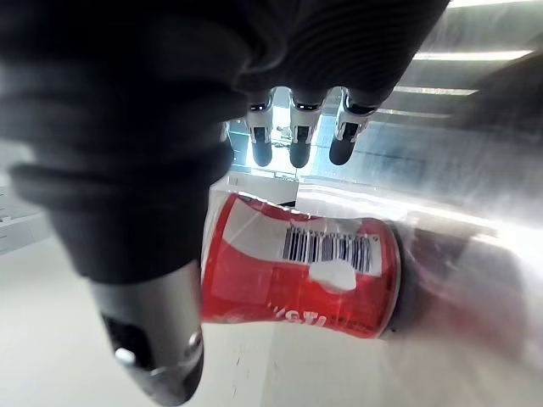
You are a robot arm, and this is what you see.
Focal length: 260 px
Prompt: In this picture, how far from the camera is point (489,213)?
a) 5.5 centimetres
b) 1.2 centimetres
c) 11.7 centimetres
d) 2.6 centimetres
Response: c

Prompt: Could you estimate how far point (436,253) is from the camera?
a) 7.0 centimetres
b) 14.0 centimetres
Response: b

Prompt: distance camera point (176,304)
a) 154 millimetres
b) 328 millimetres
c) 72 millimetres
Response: c

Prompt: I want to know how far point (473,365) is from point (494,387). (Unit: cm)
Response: 1.0 centimetres

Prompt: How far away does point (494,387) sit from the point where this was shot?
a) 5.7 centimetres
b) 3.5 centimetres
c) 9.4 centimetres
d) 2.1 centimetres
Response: c

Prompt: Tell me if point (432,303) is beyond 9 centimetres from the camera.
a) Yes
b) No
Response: a

